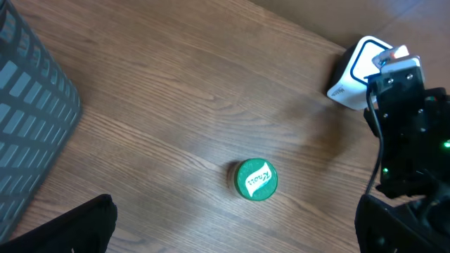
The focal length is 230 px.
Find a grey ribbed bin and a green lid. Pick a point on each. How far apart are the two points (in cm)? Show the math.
Grey ribbed bin: at (39, 98), depth: about 25.8 cm
Green lid: at (255, 174), depth: about 34.9 cm
Difference in the image plane: about 27.9 cm
Depth difference = 34.9 - 25.8 = 9.1 cm
Straight-line distance = sqrt(difference in the image plane^2 + depth difference^2) = sqrt(27.9^2 + 9.1^2) = 29.3 cm
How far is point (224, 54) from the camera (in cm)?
48.3
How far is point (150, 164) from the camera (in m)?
0.406
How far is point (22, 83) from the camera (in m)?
0.223
